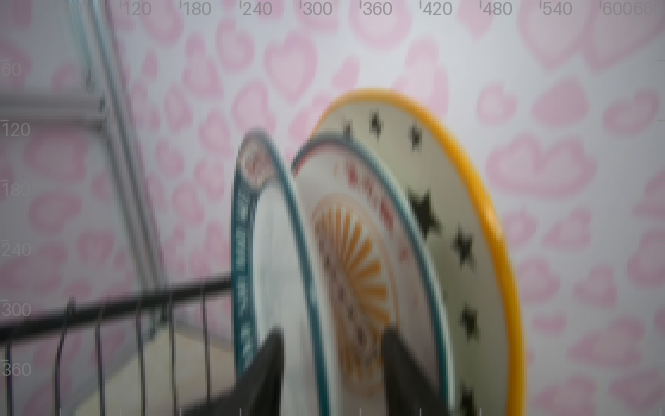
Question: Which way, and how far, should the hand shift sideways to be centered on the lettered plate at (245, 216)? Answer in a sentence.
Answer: The off-center distance of the lettered plate at (245, 216) from the gripper centerline is 0.062 m left.

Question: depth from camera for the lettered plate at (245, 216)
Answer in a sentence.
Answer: The depth of the lettered plate at (245, 216) is 0.175 m.

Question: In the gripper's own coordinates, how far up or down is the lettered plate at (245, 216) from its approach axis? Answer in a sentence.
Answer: In the gripper frame, the vertical correction needed to align with the lettered plate at (245, 216) is 0.005 m up.

